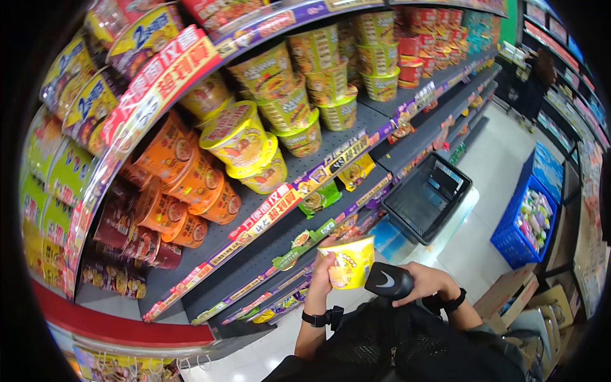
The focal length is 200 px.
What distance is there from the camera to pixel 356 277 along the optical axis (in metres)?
0.408

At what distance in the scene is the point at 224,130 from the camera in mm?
349

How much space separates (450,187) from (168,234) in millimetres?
1325

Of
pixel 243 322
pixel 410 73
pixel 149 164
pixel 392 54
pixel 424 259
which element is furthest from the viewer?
pixel 243 322

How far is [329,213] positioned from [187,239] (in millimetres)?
520

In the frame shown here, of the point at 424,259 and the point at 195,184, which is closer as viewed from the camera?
the point at 195,184

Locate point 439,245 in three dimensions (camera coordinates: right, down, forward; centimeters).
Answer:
(72.7, 28.5, 98.1)

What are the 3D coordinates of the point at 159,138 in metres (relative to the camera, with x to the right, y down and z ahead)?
(-0.289, -0.108, 0.257)

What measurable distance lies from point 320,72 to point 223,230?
18.86 inches

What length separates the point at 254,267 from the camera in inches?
28.27

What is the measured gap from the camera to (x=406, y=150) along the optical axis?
0.828m

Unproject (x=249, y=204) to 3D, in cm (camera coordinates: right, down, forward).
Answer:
(-18.7, 2.0, 51.3)

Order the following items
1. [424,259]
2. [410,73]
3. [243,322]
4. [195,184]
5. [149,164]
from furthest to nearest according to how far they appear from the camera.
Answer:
[243,322] → [424,259] → [410,73] → [195,184] → [149,164]

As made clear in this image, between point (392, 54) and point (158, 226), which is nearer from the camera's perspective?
point (158, 226)

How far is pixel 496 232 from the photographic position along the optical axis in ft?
3.713

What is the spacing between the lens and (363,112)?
57.1 cm

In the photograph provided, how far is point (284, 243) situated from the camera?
0.727 metres

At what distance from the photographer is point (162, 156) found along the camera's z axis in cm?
27.6

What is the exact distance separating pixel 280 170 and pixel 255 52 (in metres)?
0.289

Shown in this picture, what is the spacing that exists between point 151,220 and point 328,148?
0.501 meters

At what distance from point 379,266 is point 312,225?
1.344 feet

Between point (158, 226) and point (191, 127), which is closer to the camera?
point (158, 226)

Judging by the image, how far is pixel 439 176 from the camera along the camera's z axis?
3.326 feet
